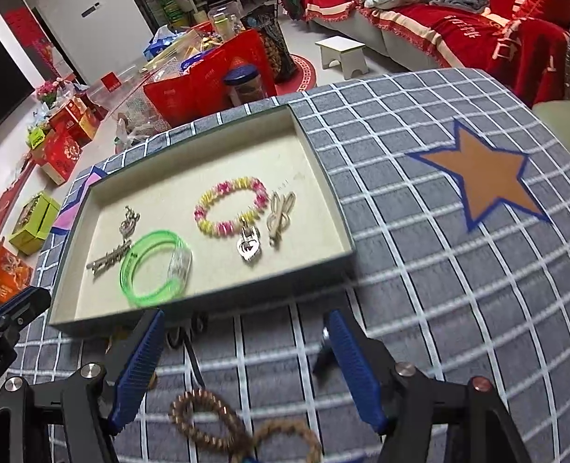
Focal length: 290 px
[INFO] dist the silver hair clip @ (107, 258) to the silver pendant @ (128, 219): 5cm.
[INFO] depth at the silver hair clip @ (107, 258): 27cm.
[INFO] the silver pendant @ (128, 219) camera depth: 29cm.
